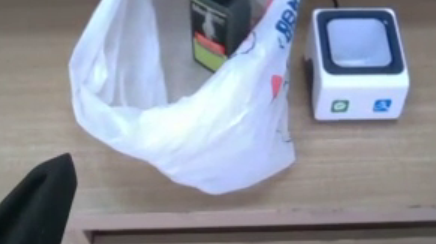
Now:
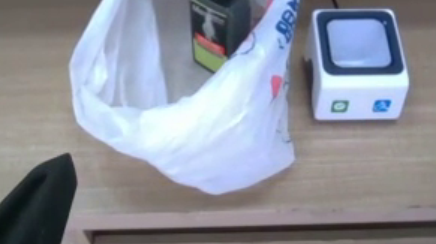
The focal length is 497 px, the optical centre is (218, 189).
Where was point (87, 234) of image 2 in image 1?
[87, 234]
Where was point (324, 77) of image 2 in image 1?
[324, 76]
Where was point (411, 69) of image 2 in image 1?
[411, 69]
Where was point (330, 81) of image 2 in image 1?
[330, 81]
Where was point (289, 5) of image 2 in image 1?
[290, 4]
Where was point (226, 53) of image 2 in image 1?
[227, 52]
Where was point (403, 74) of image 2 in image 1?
[404, 73]
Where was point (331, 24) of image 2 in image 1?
[332, 24]
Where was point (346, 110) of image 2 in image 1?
[347, 109]
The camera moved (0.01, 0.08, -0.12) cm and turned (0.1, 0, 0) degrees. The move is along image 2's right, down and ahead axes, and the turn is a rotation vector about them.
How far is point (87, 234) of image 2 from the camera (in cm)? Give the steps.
Same point in image 1: (87, 234)
Lens distortion: small
Corrected for the turn = (87, 234) rotated by (-0.1, 0, 0) degrees = (87, 235)
Shift in y = 235 - 234 = 1 px, too small to triangulate
Depth ≈ 56.0 cm
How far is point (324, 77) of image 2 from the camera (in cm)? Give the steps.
Same point in image 1: (324, 76)
Lens distortion: small
Corrected for the turn = (324, 76) rotated by (-0.1, 0, 0) degrees = (324, 77)
Shift in x = 324 - 324 = 0 px, too small to triangulate
Depth ≈ 50.6 cm
